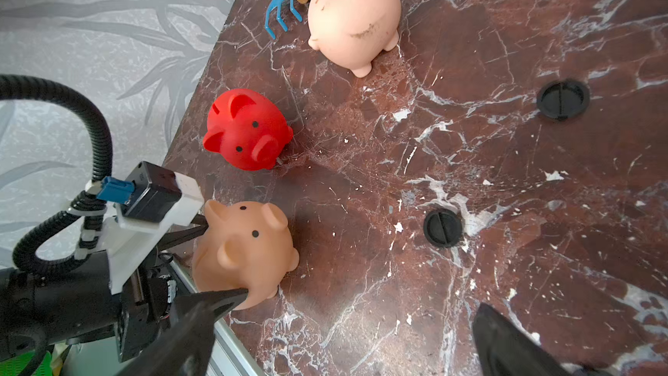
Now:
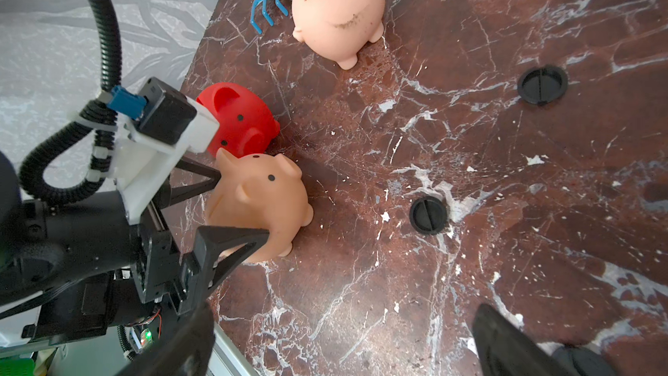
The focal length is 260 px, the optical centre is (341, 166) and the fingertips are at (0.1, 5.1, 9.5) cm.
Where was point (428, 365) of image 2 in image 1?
out of view
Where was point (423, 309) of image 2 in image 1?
[436, 322]
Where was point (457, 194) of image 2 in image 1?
[473, 208]
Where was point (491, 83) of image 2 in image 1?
[509, 95]
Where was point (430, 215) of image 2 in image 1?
[445, 227]
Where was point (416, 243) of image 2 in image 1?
[430, 255]
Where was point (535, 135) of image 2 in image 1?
[554, 150]
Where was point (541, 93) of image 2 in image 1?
[562, 108]
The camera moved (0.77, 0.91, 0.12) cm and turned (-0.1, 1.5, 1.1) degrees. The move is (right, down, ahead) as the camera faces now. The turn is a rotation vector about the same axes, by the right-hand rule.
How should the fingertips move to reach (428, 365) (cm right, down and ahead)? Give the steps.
In image 1: out of view, so can't triangulate
Depth ≈ 22.6 cm
Right of the camera ≈ 7.7 cm
Down from the camera ≈ 16.2 cm
From the fingertips = (right, down, depth) − fingertips = (7.7, 16.2, 22.6) − (0.1, 5.1, 9.5) = (7.6, 11.1, 13.1) cm
Would closing now pinch that exact spot? no
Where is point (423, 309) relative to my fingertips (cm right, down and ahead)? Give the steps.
In image 1: (436, 322)
Lens distortion: small
With the camera's turn undone = (436, 322) rotated by (0.1, -1.5, -1.1) degrees = (431, 318)
Disparity in y = 318 − 309 = 9 px, too small to triangulate
Depth ≈ 24.0 cm
Right of the camera ≈ 7.6 cm
Down from the camera ≈ 12.3 cm
From the fingertips = (right, down, depth) − fingertips = (7.6, 12.3, 24.0) − (0.1, 5.1, 9.5) = (7.5, 7.2, 14.5) cm
Would closing now pinch that exact spot? no
